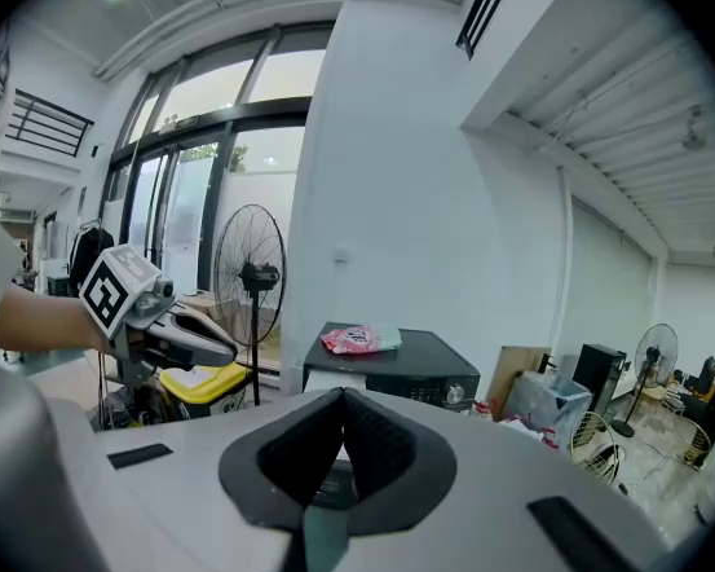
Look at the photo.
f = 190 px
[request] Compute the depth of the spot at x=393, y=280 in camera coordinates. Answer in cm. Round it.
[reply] 133cm or so.
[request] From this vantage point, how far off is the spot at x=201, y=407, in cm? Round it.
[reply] I'd say 63cm.
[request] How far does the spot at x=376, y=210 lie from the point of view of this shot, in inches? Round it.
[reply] 51in or so.
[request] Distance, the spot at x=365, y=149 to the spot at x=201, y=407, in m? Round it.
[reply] approx 1.82m
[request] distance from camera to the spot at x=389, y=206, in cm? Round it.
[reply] It's roughly 130cm from the lens.
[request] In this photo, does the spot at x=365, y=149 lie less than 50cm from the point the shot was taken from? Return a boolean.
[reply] false
